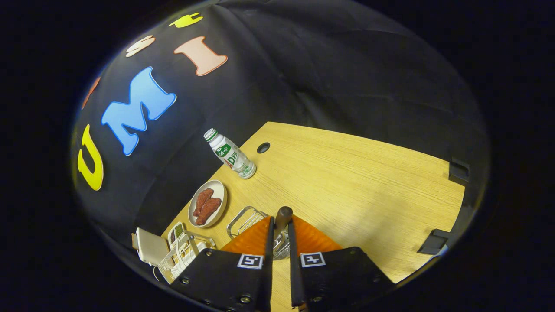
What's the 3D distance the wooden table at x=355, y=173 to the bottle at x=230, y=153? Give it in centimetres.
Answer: About 30.7 centimetres, straight-line.
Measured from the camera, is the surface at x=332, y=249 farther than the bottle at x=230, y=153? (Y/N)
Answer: N.
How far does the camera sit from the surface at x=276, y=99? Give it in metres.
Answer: Approximately 0.642 metres.
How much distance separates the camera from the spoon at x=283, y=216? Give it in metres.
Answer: Estimated at 0.112 metres.
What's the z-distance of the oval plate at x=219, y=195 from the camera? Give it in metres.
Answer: Roughly 0.424 metres from the viewpoint.
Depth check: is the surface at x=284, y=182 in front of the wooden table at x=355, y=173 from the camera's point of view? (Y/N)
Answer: N.
